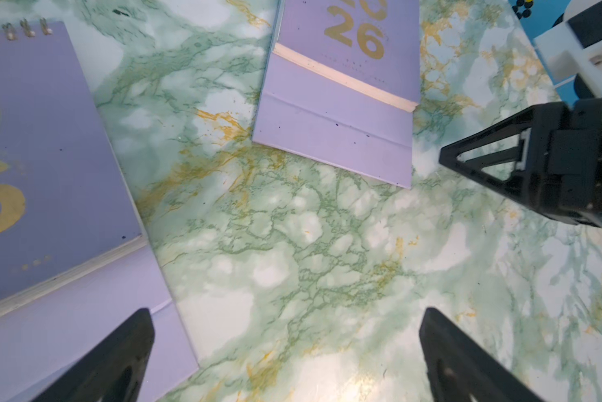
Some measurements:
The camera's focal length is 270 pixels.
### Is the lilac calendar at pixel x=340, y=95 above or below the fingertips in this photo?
above

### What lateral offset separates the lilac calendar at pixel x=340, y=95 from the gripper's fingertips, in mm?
right: 53 mm

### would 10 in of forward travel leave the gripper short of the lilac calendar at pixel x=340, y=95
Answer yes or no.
no

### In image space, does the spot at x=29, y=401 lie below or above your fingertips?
below

